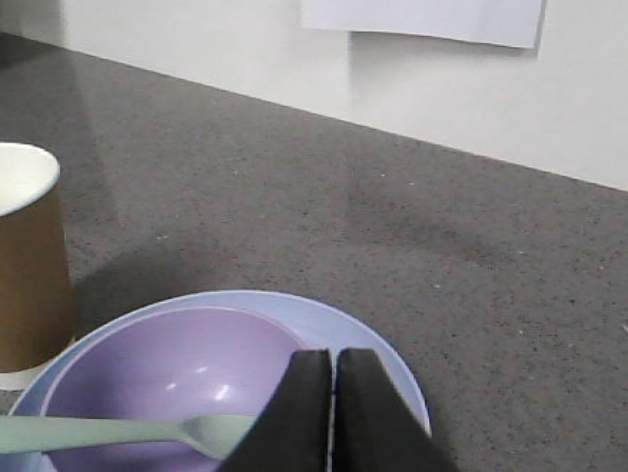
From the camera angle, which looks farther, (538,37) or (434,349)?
(538,37)

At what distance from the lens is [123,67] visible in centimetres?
90.8

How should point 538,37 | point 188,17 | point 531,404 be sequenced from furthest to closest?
point 188,17 > point 538,37 > point 531,404

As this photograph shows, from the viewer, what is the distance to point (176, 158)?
2.297 ft

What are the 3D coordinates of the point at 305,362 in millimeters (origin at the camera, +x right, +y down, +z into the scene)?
(-1, 20, 111)

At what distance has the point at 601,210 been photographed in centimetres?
60.6

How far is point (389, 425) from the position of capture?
0.091 meters

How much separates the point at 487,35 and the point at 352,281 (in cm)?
25.9

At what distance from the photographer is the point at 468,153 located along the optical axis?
0.697 meters

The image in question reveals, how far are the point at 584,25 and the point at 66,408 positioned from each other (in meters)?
0.488

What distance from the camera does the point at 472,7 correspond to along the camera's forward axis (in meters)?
0.610

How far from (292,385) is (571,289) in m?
0.460

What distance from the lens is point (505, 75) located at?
643mm

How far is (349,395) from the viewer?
0.323 feet

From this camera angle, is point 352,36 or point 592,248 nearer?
point 592,248

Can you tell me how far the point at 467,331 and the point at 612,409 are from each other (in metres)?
0.103

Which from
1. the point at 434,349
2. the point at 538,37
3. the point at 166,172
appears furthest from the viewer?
the point at 166,172

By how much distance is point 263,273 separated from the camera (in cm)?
54.0

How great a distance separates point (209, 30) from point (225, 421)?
21.43 inches

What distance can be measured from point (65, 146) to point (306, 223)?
11.21 inches

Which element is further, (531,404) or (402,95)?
(402,95)

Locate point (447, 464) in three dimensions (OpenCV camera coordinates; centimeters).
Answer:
(1.5, 2.6, 8.3)

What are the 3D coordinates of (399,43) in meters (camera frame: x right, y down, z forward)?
(0.083, -0.188, 0.688)
